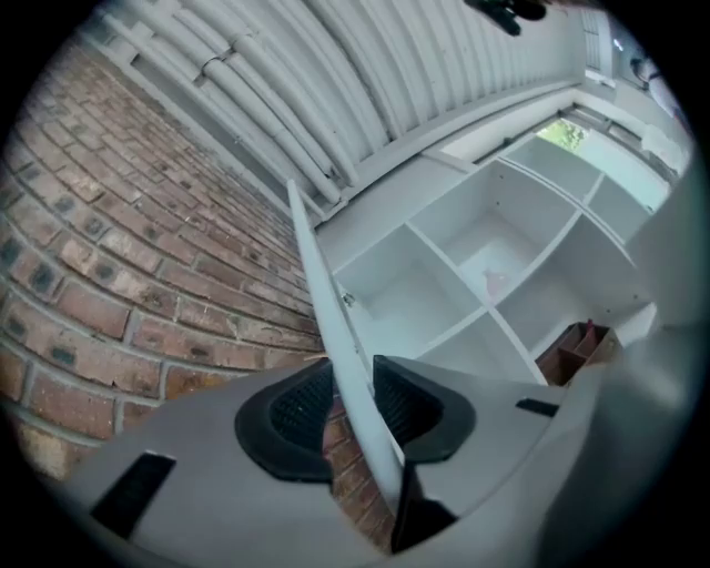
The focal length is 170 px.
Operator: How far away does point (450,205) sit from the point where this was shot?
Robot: 18.6 in
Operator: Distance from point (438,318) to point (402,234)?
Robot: 12.0 in
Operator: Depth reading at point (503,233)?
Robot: 20.1 in
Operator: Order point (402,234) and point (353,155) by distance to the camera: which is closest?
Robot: Point (402,234)
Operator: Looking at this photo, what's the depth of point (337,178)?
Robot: 45.5 in
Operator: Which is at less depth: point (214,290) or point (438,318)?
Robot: Point (214,290)
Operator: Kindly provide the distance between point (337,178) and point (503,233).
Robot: 44.3 in
